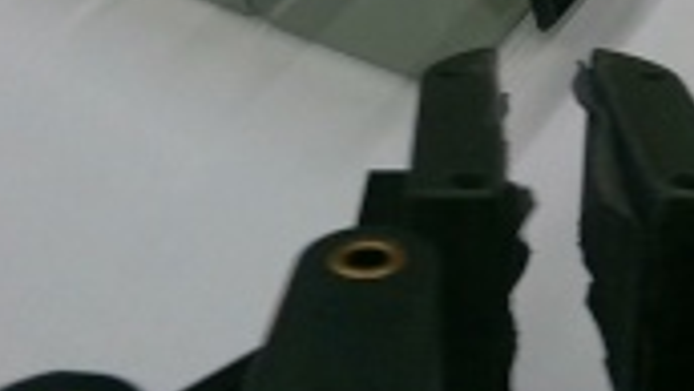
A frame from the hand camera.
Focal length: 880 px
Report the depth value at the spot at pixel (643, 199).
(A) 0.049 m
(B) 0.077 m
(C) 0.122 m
(B) 0.077 m
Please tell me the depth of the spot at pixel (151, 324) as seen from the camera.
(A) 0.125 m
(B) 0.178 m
(B) 0.178 m
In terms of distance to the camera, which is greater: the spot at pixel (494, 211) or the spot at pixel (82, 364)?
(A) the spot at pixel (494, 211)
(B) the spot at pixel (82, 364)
(B) the spot at pixel (82, 364)
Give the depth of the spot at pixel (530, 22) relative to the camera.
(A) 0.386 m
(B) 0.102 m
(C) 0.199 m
(C) 0.199 m
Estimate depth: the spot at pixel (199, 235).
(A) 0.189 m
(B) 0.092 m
(A) 0.189 m
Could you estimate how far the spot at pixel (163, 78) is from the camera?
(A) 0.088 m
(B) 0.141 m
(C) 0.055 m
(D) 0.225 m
(D) 0.225 m
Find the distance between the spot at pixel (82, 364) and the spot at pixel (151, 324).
0.014 m
